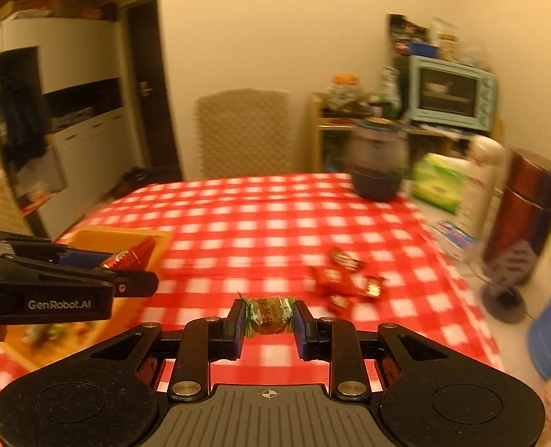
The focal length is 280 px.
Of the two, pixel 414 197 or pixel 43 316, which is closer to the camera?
pixel 43 316

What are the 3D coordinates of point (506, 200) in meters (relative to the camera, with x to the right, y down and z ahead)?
(0.359, -0.042, 0.327)

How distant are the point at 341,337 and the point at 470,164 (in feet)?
1.571

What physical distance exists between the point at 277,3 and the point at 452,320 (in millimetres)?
1484

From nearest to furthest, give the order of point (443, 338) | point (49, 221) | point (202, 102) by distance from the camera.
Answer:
point (443, 338) → point (202, 102) → point (49, 221)

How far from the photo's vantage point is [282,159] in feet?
4.175

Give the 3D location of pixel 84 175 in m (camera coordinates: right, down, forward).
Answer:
(-1.762, -0.470, 2.153)

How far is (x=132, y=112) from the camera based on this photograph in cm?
278.7

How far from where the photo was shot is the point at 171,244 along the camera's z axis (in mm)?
488

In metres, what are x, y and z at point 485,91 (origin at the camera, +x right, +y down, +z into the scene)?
(0.971, -0.626, 0.920)

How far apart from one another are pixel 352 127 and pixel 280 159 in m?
0.375

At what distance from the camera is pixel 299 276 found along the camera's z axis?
0.394m

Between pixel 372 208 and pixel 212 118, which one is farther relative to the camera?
pixel 212 118

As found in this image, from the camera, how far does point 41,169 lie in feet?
5.712

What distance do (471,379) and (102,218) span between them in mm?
727

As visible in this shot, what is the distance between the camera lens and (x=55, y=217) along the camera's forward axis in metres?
1.784

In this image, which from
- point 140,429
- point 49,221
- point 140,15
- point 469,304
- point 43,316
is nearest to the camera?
point 140,429

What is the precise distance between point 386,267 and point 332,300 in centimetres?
11.7

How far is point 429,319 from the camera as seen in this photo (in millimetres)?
304

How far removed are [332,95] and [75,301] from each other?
4.228 feet

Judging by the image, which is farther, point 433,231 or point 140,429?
point 433,231

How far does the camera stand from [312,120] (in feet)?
3.982

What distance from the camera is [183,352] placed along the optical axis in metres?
0.070
